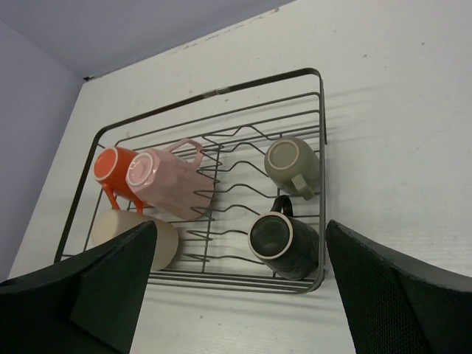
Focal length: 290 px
Suppose the pink cup seen at 163,180 and a cup placed at the exact middle of the image trade positions. Which way does the pink cup seen at 163,180 travel, left or right?

right

To reach the pale beige cup seen at 112,223 from the image centre, should the gripper move towards or away from the image's left edge?

towards

Seen from the wrist camera, if a straight sideways move brings the gripper against the dark brown-black cup seen at 282,241, which side of the dark brown-black cup seen at 282,241, right or left, gets touched?

left

Which side of the dark brown-black cup seen at 282,241, right or left in the camera view, faces away from the pale beige cup seen at 112,223?

right

To drag a selection box from the center of the orange cup seen at 112,162 to the center of the dark brown-black cup seen at 282,241 in top-origin pixel coordinates, would the y displacement be positive or negative?

positive

